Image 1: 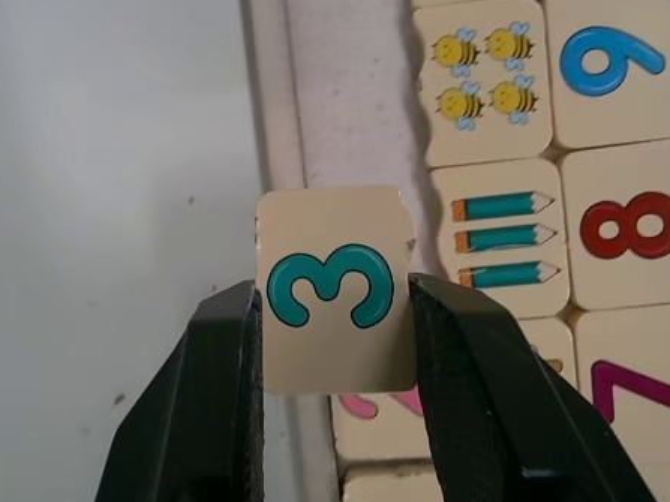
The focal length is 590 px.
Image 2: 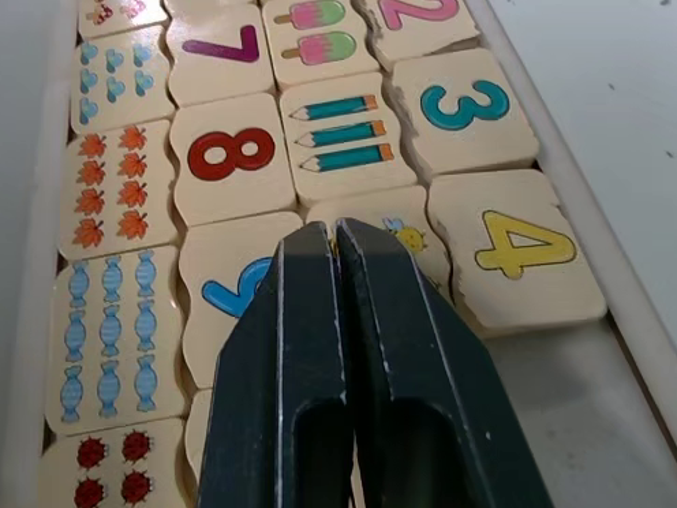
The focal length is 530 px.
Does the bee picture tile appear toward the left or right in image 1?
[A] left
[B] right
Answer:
B
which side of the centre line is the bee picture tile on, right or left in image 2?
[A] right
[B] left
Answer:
B
